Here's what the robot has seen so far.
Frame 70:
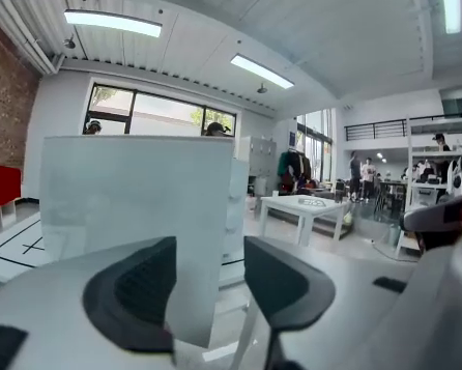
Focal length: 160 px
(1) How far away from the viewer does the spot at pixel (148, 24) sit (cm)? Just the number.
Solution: 94
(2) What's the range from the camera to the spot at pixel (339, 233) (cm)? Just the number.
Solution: 155
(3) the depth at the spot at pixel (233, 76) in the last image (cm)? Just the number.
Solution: 255
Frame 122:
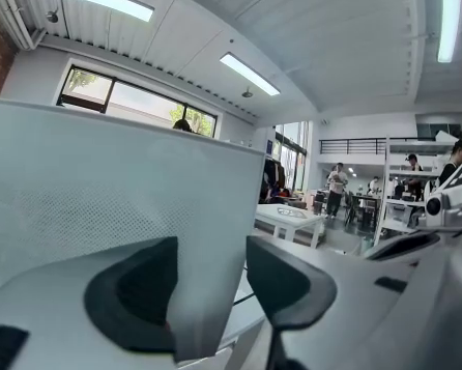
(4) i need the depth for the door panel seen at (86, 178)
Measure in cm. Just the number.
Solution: 7
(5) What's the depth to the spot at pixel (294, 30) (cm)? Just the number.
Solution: 127
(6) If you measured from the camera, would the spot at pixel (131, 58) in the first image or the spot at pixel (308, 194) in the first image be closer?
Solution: spot at pixel (131, 58) in the first image
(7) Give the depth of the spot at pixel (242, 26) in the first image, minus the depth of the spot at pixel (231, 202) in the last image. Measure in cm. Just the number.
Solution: 116
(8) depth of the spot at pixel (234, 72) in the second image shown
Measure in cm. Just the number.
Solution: 232
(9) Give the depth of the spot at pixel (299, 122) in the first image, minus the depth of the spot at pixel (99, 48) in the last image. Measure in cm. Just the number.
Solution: 276
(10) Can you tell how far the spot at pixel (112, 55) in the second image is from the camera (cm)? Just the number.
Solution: 165
